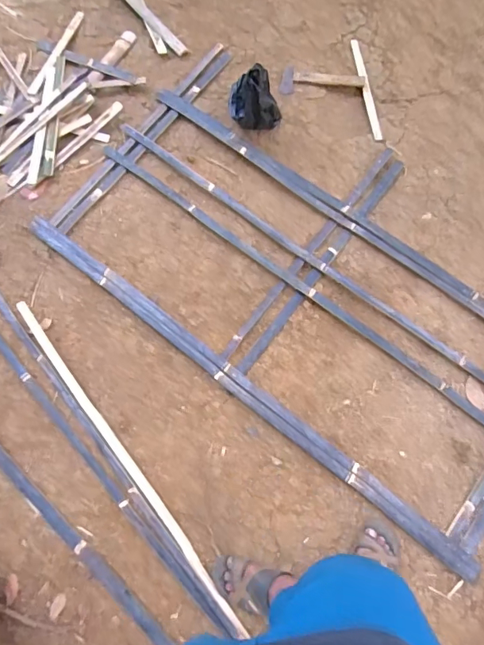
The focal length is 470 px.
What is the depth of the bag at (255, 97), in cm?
142.3
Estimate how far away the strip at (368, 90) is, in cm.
154.6
